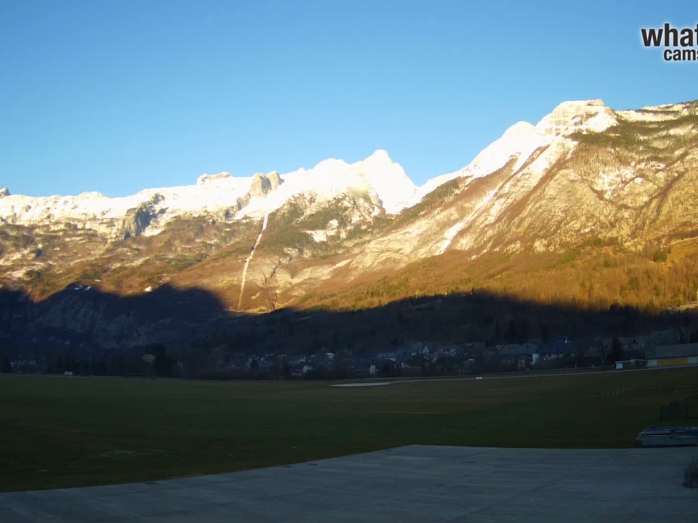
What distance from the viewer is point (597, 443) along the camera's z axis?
5376 cm

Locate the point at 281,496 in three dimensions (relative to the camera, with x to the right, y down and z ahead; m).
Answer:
(-3.30, 11.45, 36.11)

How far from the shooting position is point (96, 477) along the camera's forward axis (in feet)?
132

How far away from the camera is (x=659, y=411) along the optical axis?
70.1 metres

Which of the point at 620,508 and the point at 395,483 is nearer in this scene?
the point at 620,508

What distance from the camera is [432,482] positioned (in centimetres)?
3999

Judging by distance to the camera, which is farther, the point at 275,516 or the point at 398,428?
the point at 398,428

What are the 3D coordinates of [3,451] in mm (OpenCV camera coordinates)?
(-22680, 12485, 47732)

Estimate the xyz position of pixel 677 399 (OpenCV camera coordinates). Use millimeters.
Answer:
(32801, 13860, 76646)

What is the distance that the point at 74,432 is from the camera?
2406 inches

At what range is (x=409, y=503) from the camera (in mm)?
34190

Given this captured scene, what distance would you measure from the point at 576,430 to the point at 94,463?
39.2 meters

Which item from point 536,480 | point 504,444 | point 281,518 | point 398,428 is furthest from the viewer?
point 398,428

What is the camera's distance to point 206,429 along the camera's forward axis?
230 ft

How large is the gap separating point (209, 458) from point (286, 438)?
14559 millimetres

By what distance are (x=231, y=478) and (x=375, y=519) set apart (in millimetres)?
13134

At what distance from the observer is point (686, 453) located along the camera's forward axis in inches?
1788

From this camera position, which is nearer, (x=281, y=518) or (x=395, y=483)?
(x=281, y=518)

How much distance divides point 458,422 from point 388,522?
47.2 meters

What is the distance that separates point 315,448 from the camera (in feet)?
186

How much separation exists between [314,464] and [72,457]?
15666mm

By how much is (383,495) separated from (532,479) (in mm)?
8506

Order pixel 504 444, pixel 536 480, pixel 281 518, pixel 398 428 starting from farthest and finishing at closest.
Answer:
1. pixel 398 428
2. pixel 504 444
3. pixel 536 480
4. pixel 281 518
